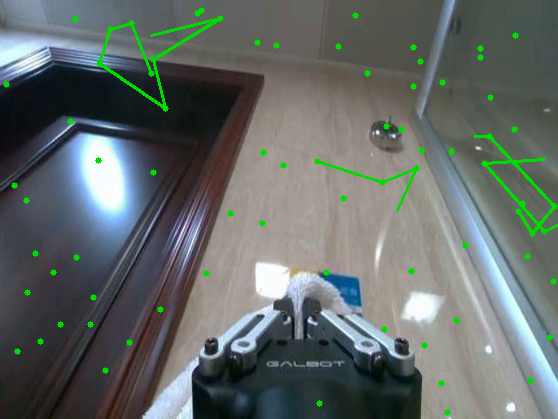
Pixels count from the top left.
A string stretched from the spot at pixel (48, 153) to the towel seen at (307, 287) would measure 40 inches.
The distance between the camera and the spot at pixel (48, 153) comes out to 34 inches.
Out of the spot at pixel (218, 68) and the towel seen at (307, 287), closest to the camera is the towel seen at (307, 287).
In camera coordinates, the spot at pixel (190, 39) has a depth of 48 inches.
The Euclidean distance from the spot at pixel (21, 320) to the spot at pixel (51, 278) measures 3 inches.
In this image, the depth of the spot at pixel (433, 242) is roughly 23 inches.
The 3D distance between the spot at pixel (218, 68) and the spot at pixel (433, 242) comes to 34 inches.
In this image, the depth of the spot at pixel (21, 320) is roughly 21 inches.
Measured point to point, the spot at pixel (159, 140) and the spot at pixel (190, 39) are 18 inches apart.
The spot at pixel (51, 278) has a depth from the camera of 23 inches.
